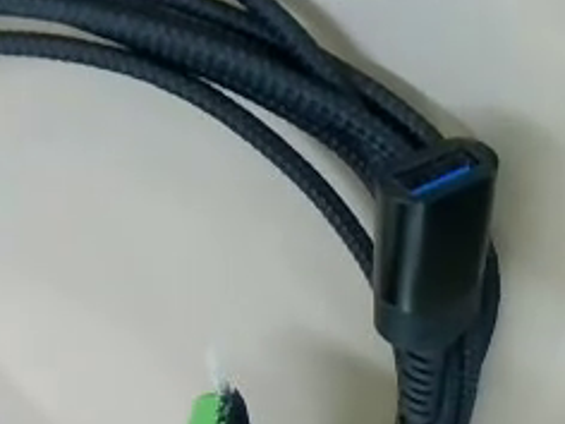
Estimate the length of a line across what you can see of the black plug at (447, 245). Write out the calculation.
True span ~ 1.7 cm
Endpoints: (377, 238), (486, 250)
Apparent span = sqrt((486 - 377)**2 + (250 - 238)**2) = 110 px
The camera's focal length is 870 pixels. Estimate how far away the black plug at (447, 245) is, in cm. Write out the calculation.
Depth = focal length * true span / apparent span = 870 * 1.7 / 110 = 13.4 cm
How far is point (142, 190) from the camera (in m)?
0.163
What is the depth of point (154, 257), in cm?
16.8
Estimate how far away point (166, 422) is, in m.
0.187
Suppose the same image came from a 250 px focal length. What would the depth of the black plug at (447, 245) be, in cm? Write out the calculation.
Depth = focal length * true span / apparent span = 250 * 1.7 / 110 = 3.9 cm
